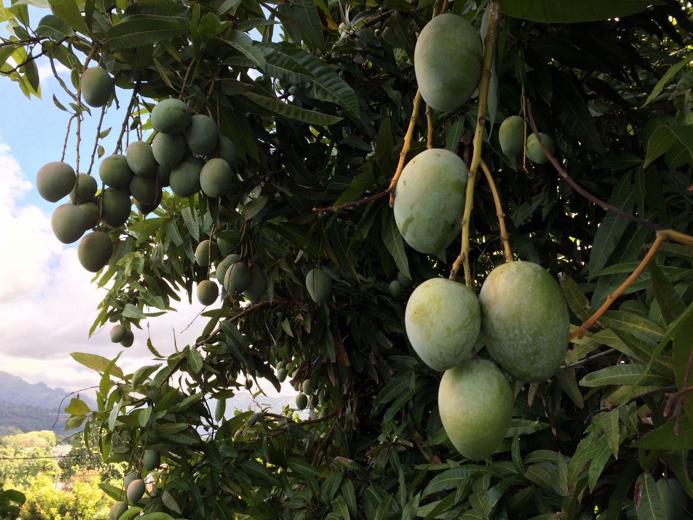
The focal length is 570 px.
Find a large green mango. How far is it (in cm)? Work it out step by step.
Location: (525, 320)
Edge pixels: (511, 262), (539, 381)
Size in the image = sqrt((539 - 511)^2 + (381 - 262)^2) = 122 px
Actual size ≈ 11.5 cm
Distance = focal length * actual size / size in the image = 570 * 11.5 / 122 = 53.7 cm
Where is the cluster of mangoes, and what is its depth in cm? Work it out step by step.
Location: (452, 305)
Edge pixels: (432, 21), (494, 450)
Size in the image = sqrt((494 - 432)^2 + (450 - 21)^2) = 433 px
Actual size ≈ 42.5 cm
Distance = focal length * actual size / size in the image = 570 * 42.5 / 433 = 55.9 cm
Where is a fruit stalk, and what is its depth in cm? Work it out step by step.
Location: (405, 144)
Edge pixels: (390, 206), (421, 92)
Size in the image = sqrt((421 - 390)^2 + (206 - 92)^2) = 118 px
Actual size ≈ 12.5 cm
Distance = focal length * actual size / size in the image = 570 * 12.5 / 118 = 60.4 cm
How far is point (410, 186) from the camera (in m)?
0.607
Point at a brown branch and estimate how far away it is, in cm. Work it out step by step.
Location: (581, 189)
Edge pixels: (526, 102), (660, 229)
Size in the image = sqrt((660 - 526)^2 + (229 - 102)^2) = 185 px
Actual size ≈ 17.6 cm
Distance = focal length * actual size / size in the image = 570 * 17.6 / 185 = 54.2 cm
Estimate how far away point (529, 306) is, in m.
0.531
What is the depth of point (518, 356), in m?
0.535
